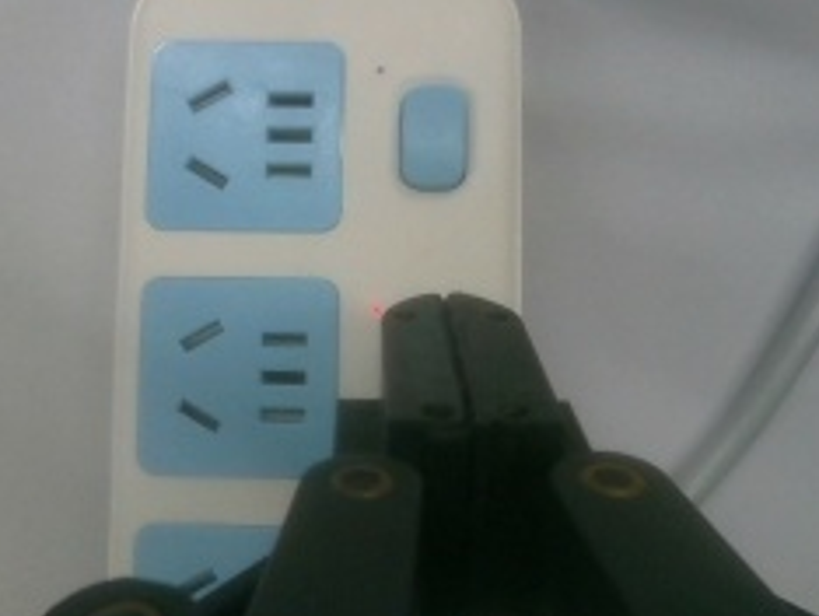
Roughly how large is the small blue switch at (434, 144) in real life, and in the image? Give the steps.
Real size ≈ 1.9 cm
Opposite edges: (434, 85), (434, 190)
Apparent size = 190 − 85 = 105 px
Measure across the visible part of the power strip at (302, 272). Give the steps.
Real size ≈ 6.9 cm
Opposite edges: (122, 266), (518, 280)
Apparent size = √((518 − 122)² + (280 − 266)²) = 396 px
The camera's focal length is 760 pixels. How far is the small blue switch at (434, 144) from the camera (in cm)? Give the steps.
Distance from the camera = focal length × real size ÷ apparent size = 760 × 1.9 ÷ 105 = 13.8 cm
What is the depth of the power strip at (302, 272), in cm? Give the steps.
Distance from the camera = focal length × real size ÷ apparent size = 760 × 6.9 ÷ 396 = 13.2 cm
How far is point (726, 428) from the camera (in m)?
0.157
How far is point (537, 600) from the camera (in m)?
0.077
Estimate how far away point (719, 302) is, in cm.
16.0
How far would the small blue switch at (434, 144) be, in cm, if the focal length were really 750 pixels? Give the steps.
Distance from the camera = focal length × real size ÷ apparent size = 750 × 1.9 ÷ 105 = 13.6 cm
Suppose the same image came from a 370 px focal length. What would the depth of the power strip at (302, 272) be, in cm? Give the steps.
Distance from the camera = focal length × real size ÷ apparent size = 370 × 6.9 ÷ 396 = 6.4 cm
